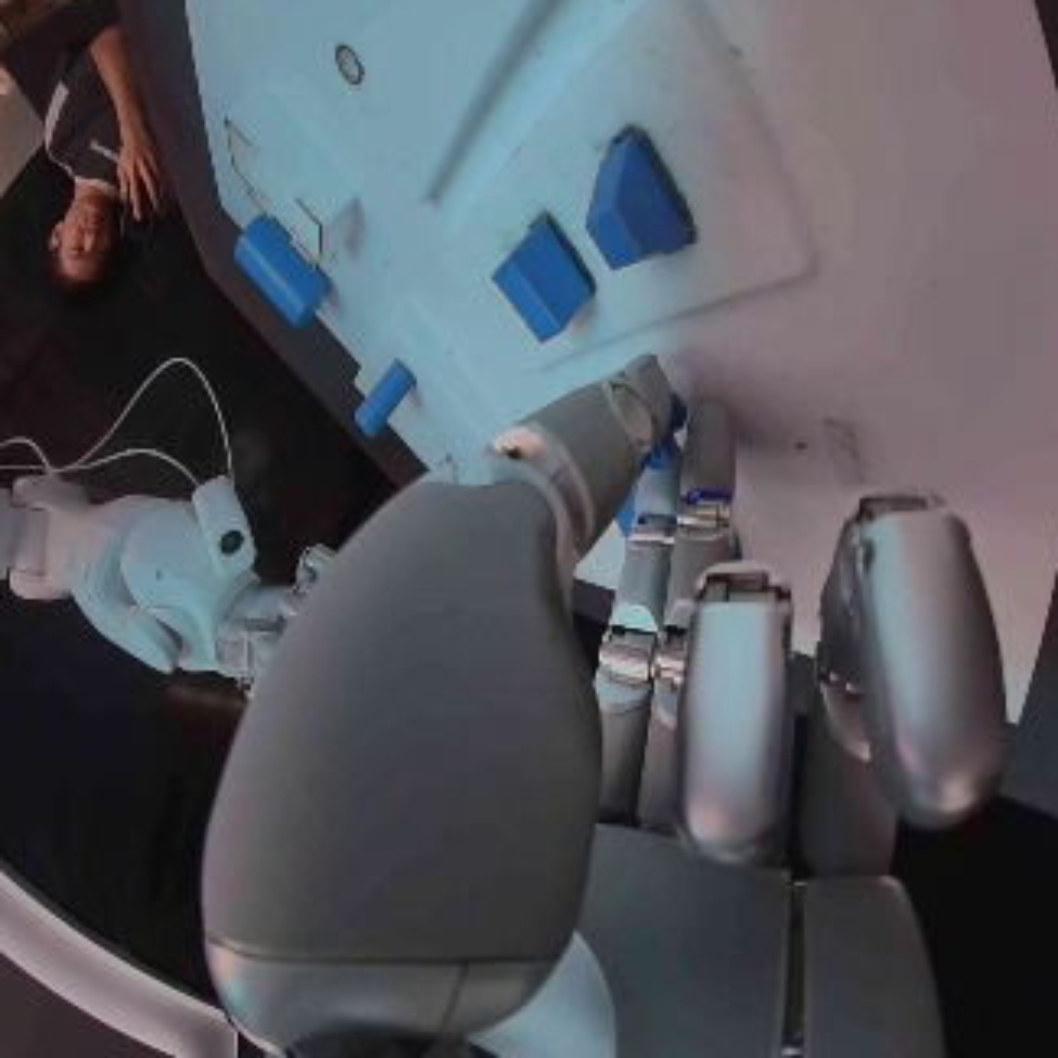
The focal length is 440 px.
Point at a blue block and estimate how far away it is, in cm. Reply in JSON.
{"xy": [545, 278], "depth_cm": 10.4}
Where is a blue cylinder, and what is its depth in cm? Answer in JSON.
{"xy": [398, 382], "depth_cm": 22.5}
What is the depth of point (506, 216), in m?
0.111
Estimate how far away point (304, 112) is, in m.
0.120
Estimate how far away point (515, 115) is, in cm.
9.1
